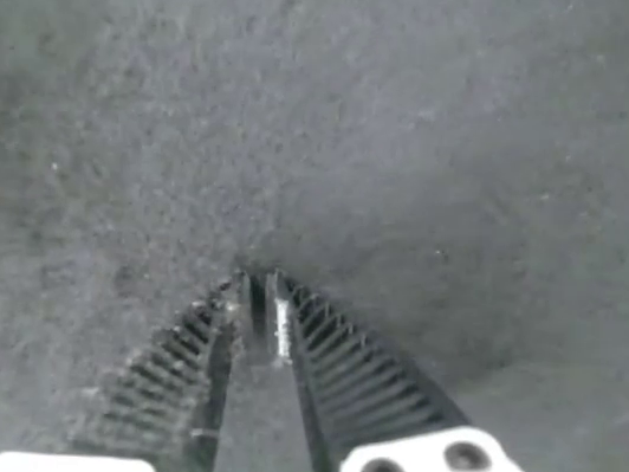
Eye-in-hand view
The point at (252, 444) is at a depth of 0.132 m.
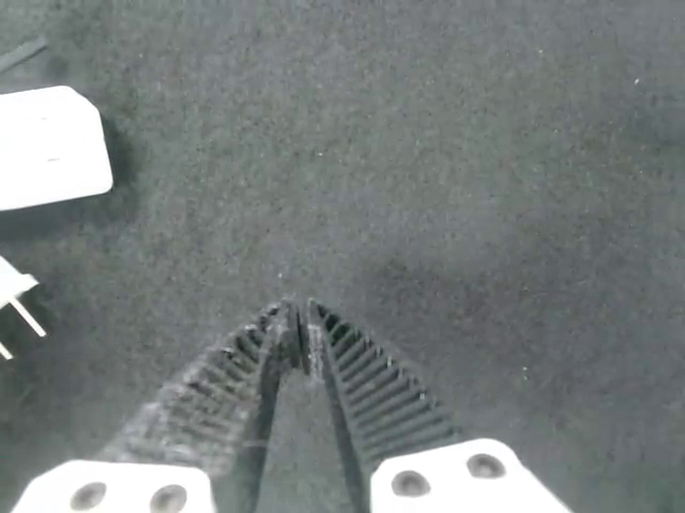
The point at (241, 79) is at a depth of 0.164 m.
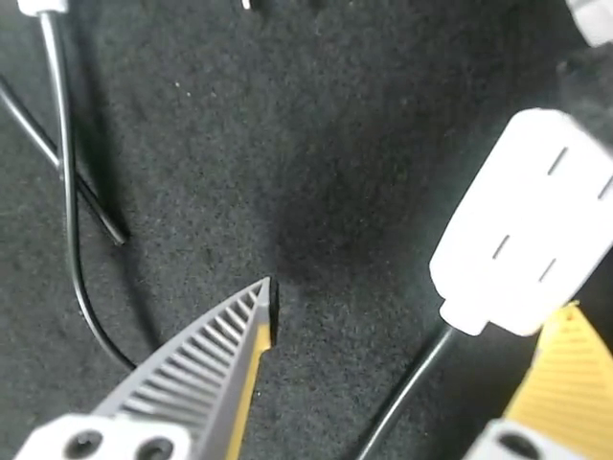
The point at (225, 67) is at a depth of 0.121 m.
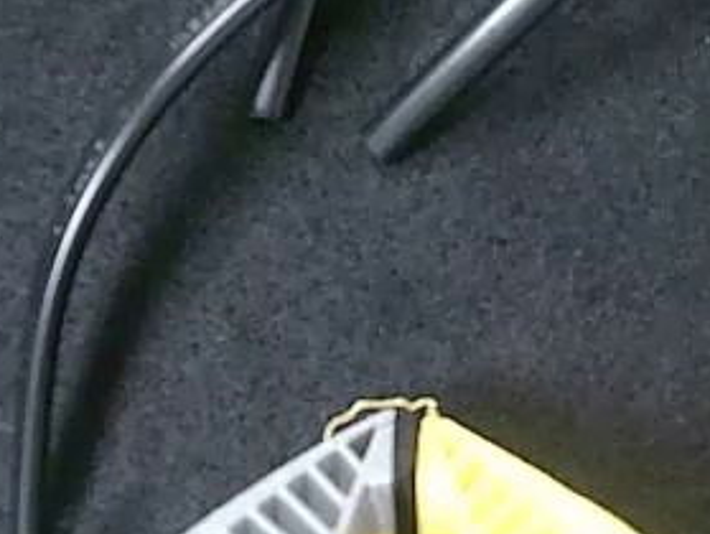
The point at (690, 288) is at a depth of 0.131 m.
